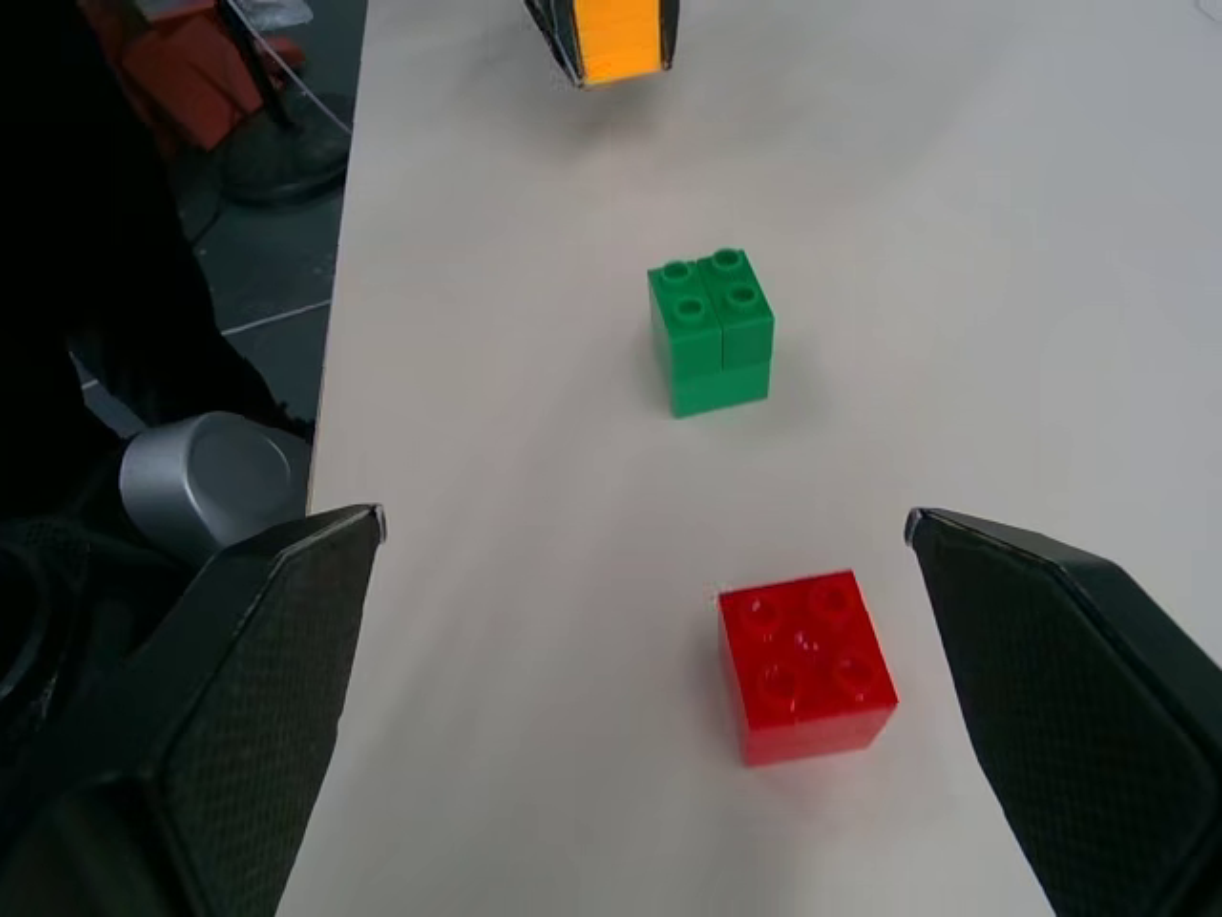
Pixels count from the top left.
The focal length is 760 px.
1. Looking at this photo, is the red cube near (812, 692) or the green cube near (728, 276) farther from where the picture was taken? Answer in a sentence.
The green cube is more distant.
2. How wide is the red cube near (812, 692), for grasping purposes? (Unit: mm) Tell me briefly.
Maybe 31 millimetres.
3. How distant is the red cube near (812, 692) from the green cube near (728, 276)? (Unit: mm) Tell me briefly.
~118 millimetres
